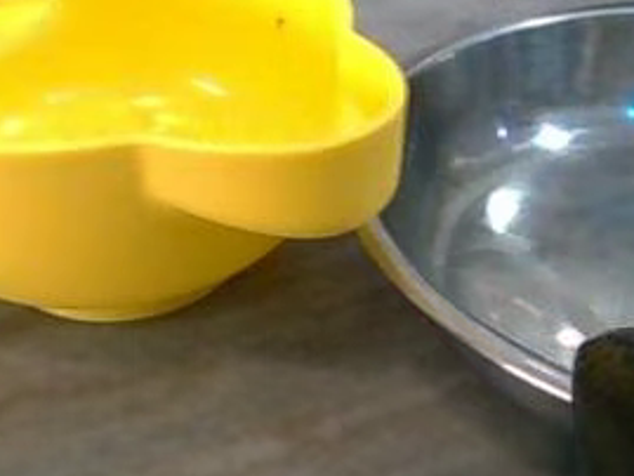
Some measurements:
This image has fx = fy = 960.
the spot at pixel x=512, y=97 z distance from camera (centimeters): 24
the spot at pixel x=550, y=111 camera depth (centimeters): 24
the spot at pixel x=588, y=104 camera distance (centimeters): 24
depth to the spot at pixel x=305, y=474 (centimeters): 17
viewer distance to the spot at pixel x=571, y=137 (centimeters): 24
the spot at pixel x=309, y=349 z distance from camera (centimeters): 19
